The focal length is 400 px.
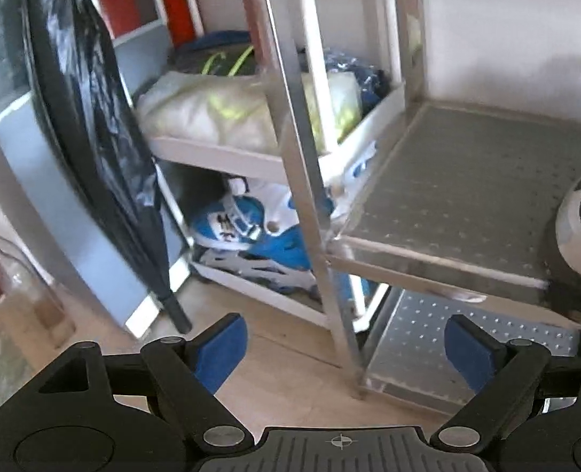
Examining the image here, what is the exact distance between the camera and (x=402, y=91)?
466 mm

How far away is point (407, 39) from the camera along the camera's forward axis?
1.422 ft

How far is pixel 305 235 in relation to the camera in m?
0.329

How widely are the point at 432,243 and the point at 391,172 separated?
107 millimetres

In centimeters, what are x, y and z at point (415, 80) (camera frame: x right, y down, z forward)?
(15.6, -20.1, 46.8)

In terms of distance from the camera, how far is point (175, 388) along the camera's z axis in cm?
7.8

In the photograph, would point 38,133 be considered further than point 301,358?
No

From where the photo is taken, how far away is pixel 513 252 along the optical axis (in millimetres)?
288

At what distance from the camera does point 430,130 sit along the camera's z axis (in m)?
0.440

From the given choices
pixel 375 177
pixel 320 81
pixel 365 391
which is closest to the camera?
pixel 320 81

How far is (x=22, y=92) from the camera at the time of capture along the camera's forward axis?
41.3 centimetres

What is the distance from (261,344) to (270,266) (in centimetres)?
13.9

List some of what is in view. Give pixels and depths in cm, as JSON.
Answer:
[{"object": "folded black umbrella", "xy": [76, 108], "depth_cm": 41.0}]

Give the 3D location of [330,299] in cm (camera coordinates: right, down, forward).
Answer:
(3.8, 6.2, 38.3)

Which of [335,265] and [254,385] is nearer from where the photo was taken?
[335,265]

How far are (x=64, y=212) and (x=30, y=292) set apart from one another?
0.301 metres

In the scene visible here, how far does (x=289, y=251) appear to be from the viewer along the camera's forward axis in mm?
568

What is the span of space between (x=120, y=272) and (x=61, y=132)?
0.265 meters
